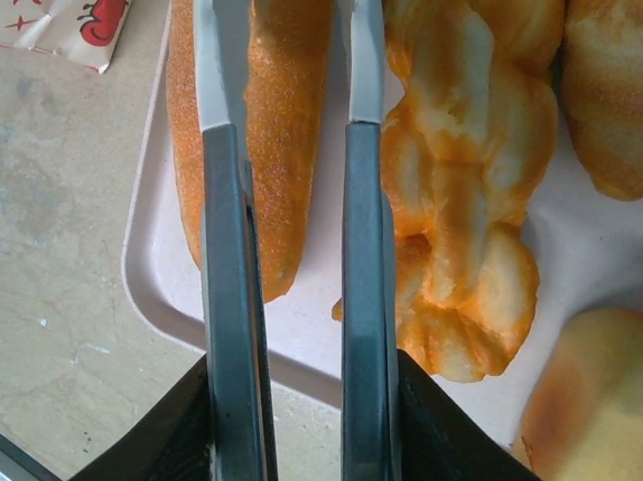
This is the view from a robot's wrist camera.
The loaf at (288, 124) and the bag at (40, 2), which one is more close to the robot fingers?
=> loaf
gripper pushed 3 cm where it points... still short of the braided stick at (466, 181)? Answer yes or no.
=> Yes.
Going by the picture from the wrist, should the gripper shift up or shift down to point at the braided stick at (466, 181)?
=> up
